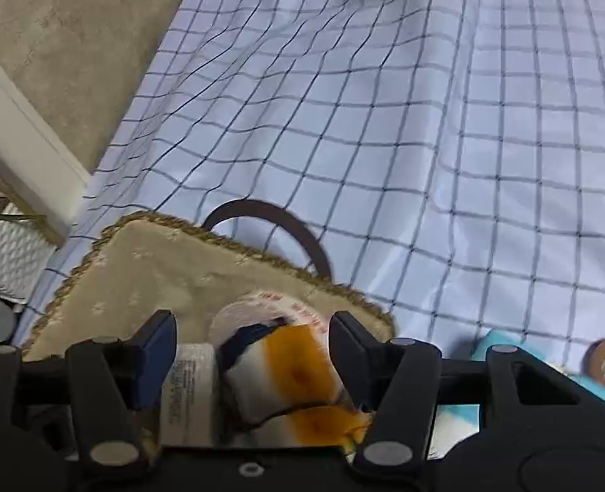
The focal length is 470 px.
Say the depth of the spot at pixel (338, 111). I need it in m. No need to be exact. Just the number.
0.39
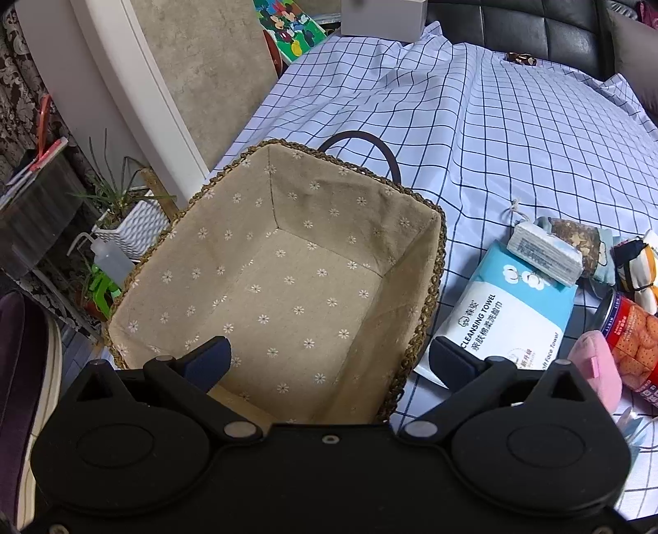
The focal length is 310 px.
Say the depth of the spot at pixel (111, 343). I need it in m. No need to be exact. Just the number.
0.15
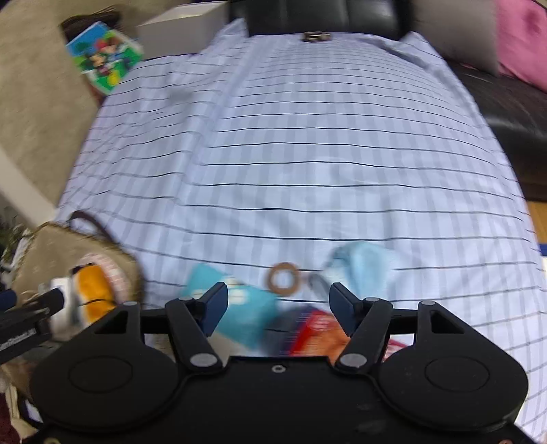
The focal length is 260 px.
Say the depth of the spot at pixel (373, 37). I need it in m. No need to be exact. Just the number.
0.67
